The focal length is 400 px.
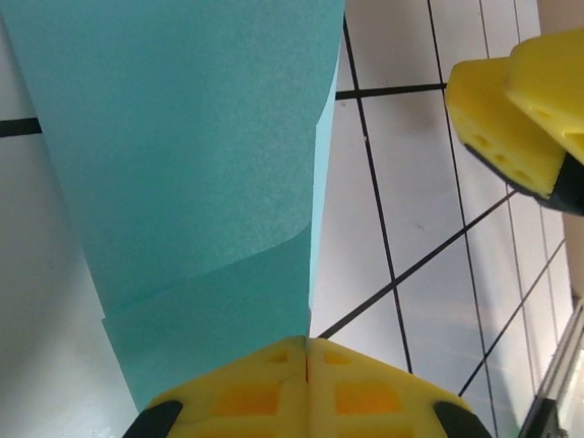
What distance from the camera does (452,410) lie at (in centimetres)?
6.2

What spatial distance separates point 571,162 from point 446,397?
131 millimetres

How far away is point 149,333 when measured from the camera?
108mm

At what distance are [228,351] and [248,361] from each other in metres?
0.033

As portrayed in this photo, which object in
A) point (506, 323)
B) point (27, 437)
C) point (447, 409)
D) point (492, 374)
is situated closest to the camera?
point (447, 409)

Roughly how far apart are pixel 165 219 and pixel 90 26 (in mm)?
51

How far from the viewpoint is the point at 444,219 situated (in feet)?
0.852

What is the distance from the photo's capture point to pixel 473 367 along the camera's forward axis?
0.285 meters

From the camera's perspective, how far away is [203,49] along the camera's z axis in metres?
0.105

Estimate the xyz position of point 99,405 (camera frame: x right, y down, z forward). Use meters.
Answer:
(-0.052, 0.051, 0.109)

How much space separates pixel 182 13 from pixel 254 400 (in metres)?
0.093

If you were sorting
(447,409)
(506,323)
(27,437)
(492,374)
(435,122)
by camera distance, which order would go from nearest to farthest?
1. (447,409)
2. (27,437)
3. (435,122)
4. (492,374)
5. (506,323)

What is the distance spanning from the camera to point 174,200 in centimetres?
10.8

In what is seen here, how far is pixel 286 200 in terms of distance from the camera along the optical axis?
0.356ft

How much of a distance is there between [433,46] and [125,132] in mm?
225

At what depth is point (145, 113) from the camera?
0.104 metres

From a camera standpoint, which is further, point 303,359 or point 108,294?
point 108,294

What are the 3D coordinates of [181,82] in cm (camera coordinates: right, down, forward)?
(-2.9, -3.6, 10.5)

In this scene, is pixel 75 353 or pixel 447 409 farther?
pixel 75 353

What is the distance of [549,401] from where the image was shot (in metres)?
0.401

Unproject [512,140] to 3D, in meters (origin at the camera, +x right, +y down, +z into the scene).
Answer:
(0.085, -0.030, 0.152)

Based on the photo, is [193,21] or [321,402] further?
[193,21]

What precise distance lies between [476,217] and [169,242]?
25.6cm
